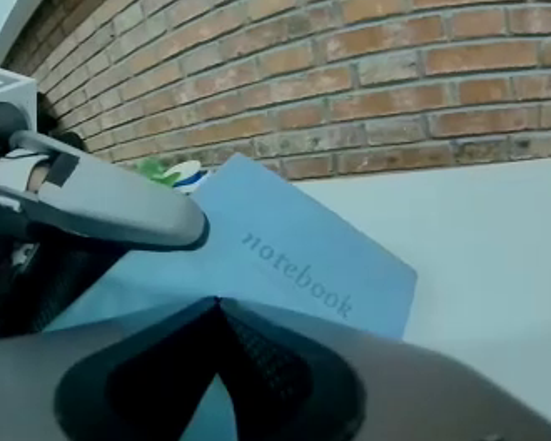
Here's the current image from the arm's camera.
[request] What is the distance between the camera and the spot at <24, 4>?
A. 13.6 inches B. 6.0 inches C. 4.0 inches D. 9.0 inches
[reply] A
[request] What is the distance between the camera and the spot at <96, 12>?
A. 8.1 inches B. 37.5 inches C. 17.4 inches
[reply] C
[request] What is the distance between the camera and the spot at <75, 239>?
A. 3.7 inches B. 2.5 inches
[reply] A
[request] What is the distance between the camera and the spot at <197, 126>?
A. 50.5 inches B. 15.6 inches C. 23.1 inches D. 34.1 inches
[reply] C
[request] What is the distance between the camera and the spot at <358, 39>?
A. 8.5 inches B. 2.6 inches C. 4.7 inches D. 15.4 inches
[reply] D
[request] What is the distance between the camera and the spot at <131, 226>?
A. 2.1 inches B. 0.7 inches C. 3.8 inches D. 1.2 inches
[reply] C
